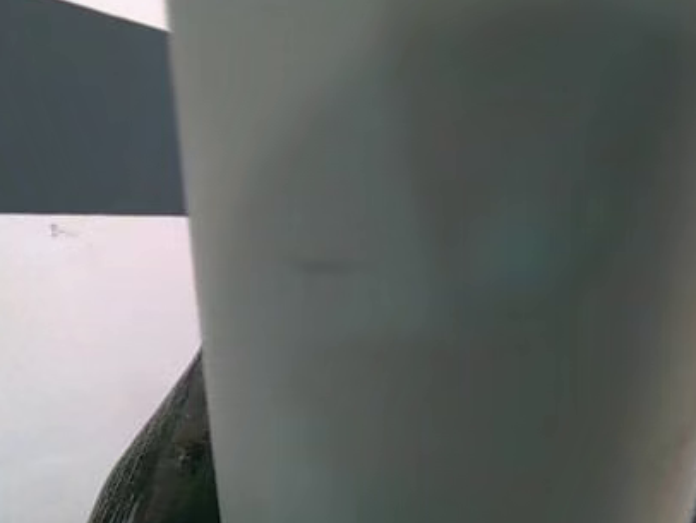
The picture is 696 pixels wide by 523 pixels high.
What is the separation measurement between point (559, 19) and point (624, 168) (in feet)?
0.04

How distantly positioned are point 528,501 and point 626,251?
23 millimetres

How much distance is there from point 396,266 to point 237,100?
0.02 metres

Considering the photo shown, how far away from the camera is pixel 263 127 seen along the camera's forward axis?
5.3 centimetres

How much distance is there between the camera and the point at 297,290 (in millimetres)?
56

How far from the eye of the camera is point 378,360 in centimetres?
5.6

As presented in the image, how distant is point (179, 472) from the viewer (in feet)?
0.21

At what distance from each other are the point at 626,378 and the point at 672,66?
0.02 meters

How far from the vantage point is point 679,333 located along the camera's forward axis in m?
0.06

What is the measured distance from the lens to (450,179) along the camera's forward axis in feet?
0.17

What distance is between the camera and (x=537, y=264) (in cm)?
5.2

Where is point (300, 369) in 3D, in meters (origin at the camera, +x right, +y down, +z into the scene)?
(-0.004, 0.009, 0.058)

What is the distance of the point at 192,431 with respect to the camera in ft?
0.23

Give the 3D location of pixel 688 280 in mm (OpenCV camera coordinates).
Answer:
(27, 2, 54)

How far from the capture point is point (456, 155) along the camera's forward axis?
0.164 feet

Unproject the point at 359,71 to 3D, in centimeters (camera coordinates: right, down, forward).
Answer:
(0.1, -1.3, 4.9)

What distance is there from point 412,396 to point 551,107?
25 mm
